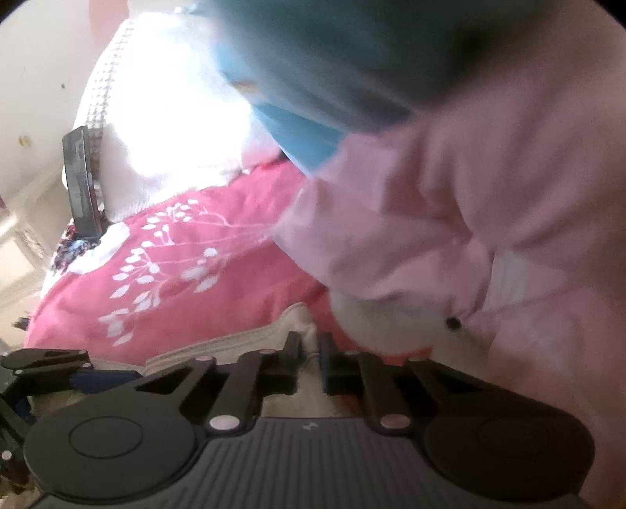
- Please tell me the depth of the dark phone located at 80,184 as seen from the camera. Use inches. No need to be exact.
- 12 inches
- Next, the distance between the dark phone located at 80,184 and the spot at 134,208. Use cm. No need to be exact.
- 11 centimeters
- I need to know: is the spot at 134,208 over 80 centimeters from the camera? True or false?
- false
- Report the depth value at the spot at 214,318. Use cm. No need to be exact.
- 19 centimeters
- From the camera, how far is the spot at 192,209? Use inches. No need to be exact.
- 12 inches
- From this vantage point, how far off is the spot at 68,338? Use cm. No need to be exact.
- 20 centimeters
